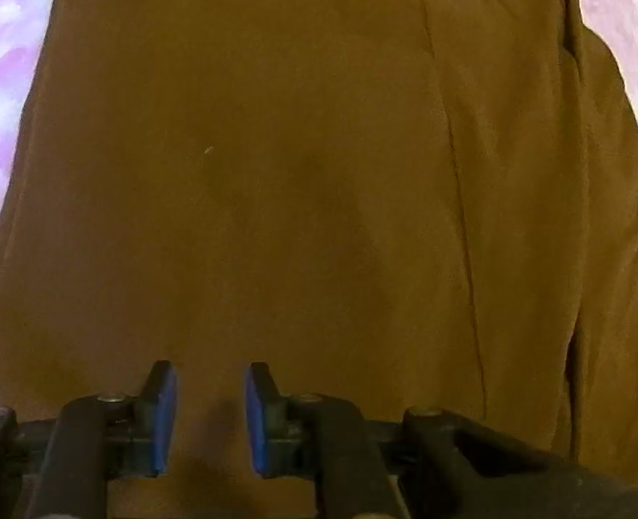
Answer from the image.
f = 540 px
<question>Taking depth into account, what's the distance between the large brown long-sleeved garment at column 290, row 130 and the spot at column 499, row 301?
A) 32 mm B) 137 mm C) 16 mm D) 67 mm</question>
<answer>B)</answer>
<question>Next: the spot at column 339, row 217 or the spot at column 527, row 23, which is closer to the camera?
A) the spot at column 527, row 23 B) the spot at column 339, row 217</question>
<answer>B)</answer>
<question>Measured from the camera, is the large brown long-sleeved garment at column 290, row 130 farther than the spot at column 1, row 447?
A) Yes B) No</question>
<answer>A)</answer>
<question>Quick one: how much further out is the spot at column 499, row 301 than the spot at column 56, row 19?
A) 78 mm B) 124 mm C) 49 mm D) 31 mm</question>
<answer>A)</answer>
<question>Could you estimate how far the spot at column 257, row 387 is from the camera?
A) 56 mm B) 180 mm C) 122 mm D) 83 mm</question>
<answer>C)</answer>
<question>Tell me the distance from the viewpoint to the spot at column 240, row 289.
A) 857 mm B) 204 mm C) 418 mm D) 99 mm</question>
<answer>B)</answer>
